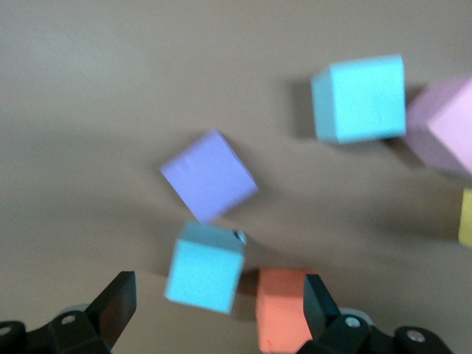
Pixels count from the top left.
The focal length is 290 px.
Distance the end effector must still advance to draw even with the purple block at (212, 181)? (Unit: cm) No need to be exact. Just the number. 8
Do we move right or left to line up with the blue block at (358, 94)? right
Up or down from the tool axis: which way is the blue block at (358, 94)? up
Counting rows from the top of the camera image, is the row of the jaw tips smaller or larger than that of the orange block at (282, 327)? smaller
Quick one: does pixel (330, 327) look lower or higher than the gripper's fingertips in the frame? lower
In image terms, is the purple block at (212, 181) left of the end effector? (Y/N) Y
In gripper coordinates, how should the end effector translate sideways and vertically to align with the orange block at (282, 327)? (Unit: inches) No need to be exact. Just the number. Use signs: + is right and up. +2, -3
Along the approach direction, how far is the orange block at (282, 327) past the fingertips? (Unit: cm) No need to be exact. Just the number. 9
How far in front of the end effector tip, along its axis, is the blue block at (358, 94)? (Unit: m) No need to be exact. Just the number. 0.08
